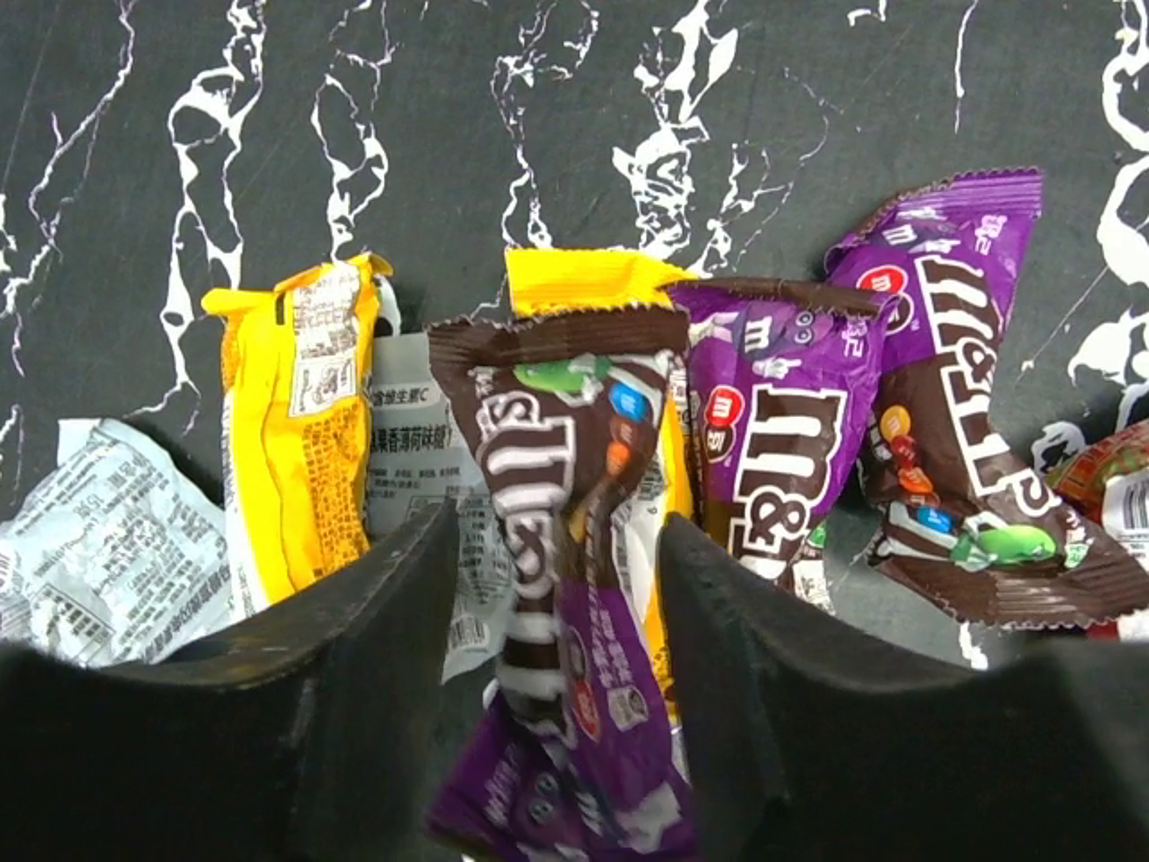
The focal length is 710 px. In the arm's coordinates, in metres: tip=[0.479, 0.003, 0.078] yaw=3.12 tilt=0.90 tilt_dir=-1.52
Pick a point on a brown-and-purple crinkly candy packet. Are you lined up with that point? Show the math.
Brown-and-purple crinkly candy packet: pixel (575, 413)
Where the gripper would land if it went straight down: (552, 525)
Gap right in the picture ≈ 0.005 m
Gap up in the picture ≈ 0.023 m
Picture right, in the arm's axes = (cos(yaw), sin(yaw)) = (cos(3.12), sin(3.12)) = (-1.000, 0.022)
Picture up, in the arm's axes = (-sin(yaw), cos(yaw)) = (-0.022, -1.000)
Move = gap right × picture right + gap up × picture up = 0.005 × (-1.000, 0.022) + 0.023 × (-0.022, -1.000) = (-0.006, -0.023) m
Target = tip + move = (0.479, 0.003) + (-0.006, -0.023) = (0.473, -0.020) m
Distance to move = √((-0.006)² + (-0.023)²) = 0.024 m
Lined up (within 0.02 m)? 0.024 ≥ 0.02, so no
